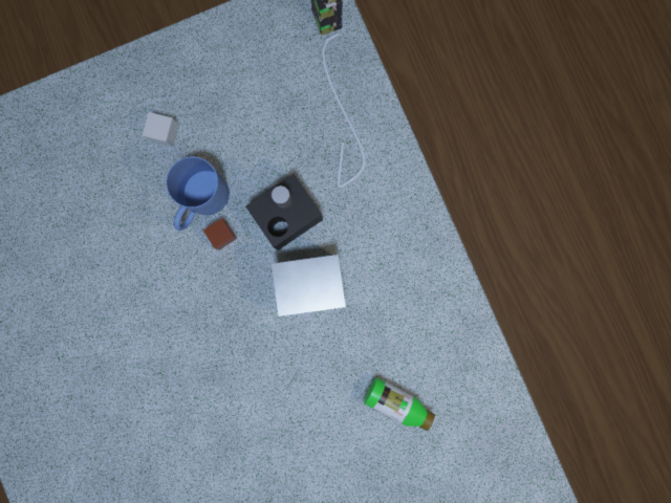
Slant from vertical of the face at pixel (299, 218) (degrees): 90
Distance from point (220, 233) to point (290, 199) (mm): 136
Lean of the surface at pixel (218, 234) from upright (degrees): 90
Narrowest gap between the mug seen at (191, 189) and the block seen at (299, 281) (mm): 133
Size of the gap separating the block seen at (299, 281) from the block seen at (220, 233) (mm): 82
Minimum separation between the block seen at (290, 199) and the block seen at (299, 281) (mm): 25
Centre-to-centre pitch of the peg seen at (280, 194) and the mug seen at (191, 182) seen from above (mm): 138
